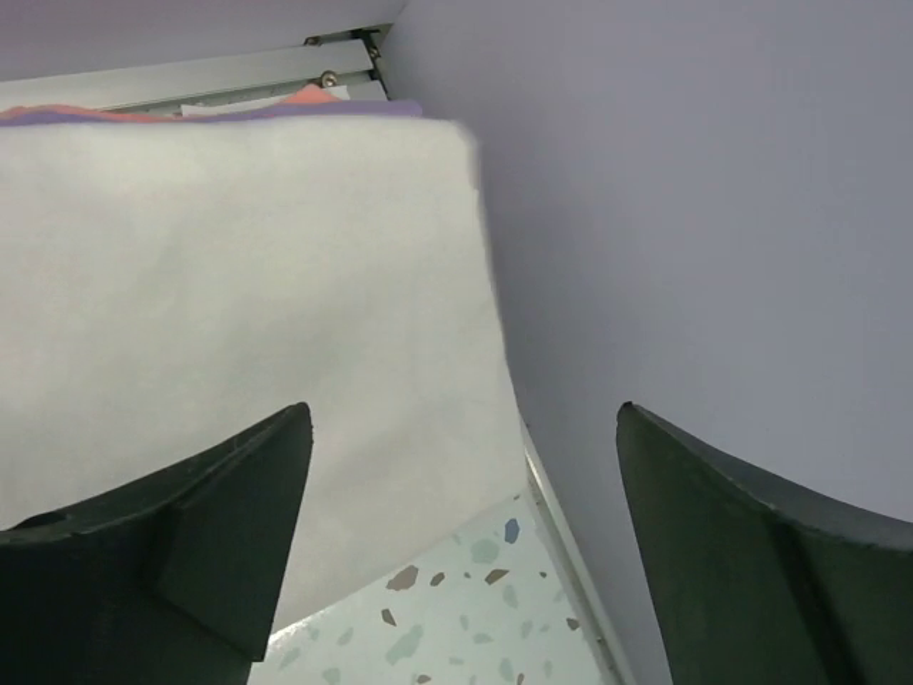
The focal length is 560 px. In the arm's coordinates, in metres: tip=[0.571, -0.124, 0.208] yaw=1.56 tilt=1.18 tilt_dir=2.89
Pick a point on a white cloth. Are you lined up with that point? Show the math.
White cloth: pixel (207, 277)
Spot straight below the gripper: (333, 444)
Offset right in the image ≈ -0.059 m
Offset up in the image ≈ 0.061 m
Image right, in the arm's axes = (cos(yaw), sin(yaw)) = (cos(1.56), sin(1.56)) = (0.011, 1.000)
Image up, in the arm's axes = (-sin(yaw), cos(yaw)) = (-1.000, 0.011)
Move = offset right · image right + offset up · image up = -0.059 · (0.011, 1.000) + 0.061 · (-1.000, 0.011) = (-0.062, -0.058) m
New position = tip + move = (0.571, -0.124) + (-0.062, -0.058) = (0.509, -0.182) m
Distance to move = √((-0.062)² + (-0.058)²) = 0.085 m
Lined up (within 0.02 m)? 0.085 ≥ 0.02, so no
